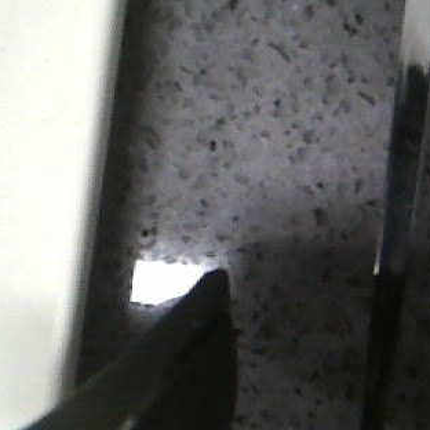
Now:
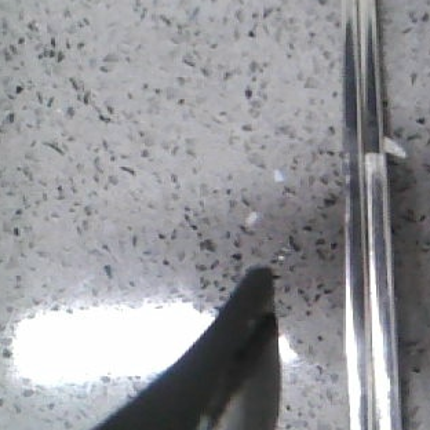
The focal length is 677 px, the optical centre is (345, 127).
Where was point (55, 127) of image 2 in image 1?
[287, 27]
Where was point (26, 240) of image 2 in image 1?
[223, 158]
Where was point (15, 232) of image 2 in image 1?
[211, 145]
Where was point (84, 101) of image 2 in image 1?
[329, 2]
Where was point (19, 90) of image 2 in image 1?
out of view
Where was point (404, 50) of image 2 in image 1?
out of view
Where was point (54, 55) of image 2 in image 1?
out of view
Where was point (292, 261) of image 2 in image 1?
out of view
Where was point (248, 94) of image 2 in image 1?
out of view
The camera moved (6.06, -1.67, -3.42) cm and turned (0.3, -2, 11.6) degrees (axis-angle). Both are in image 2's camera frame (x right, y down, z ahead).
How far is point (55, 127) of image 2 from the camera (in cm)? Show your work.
In image 1: (287, 27)
Lens distortion: small
Corrected for the turn = (287, 27) rotated by (-0.3, 2, -11.6) degrees = (292, 42)
Shift in x = 292 - 55 = 237 px
Pixels from centre = 292 - 345 = -53 px
Depth = (focal length * move right - pixels from centre * move ahead) / shift = (677 * 6.06 - (-53) * (-3.42)) / 237 = (4102.62 - 181.26) / 237 = 3921.36 / 237 = 16.5 cm
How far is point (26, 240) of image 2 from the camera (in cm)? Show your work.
In image 1: (223, 158)
Lens distortion: small
Corrected for the turn = (223, 158) rotated by (-0.3, 2, -11.6) degrees = (256, 183)
Shift in x = 256 - 26 = 230 px
Pixels from centre = 256 - 345 = -89 px
Depth = (focal length * move right - pixels from centre * move ahead) / shift = (677 * 6.06 - (-89) * (-3.42)) / 230 = (4102.62 - 304.38) / 230 = 3798.24 / 230 = 16.5 cm
